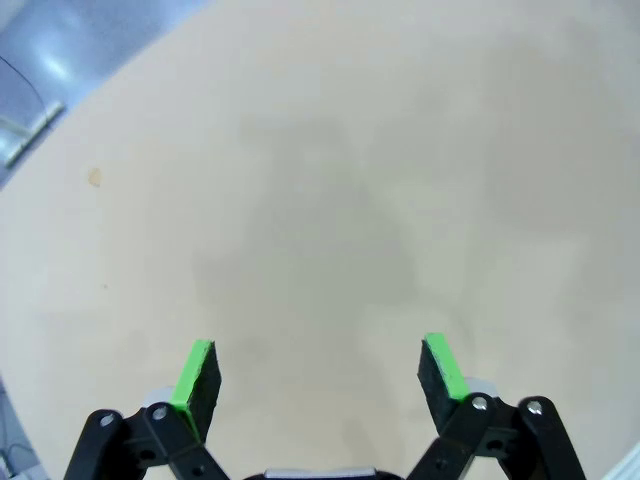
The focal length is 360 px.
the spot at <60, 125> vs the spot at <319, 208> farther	The spot at <60, 125>
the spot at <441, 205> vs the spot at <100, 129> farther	The spot at <100, 129>
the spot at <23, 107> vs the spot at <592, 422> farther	The spot at <23, 107>
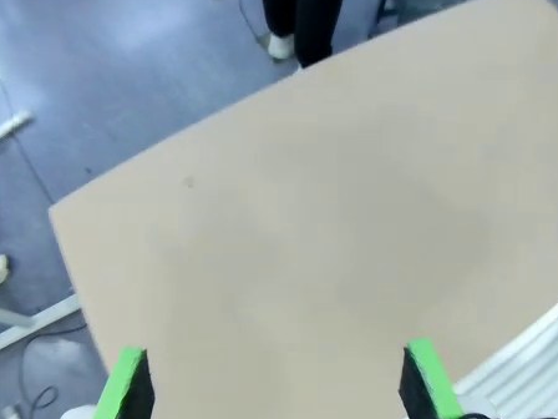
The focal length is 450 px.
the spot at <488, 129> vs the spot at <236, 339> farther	The spot at <488, 129>
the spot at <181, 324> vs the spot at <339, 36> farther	The spot at <339, 36>
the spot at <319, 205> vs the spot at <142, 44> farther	The spot at <142, 44>
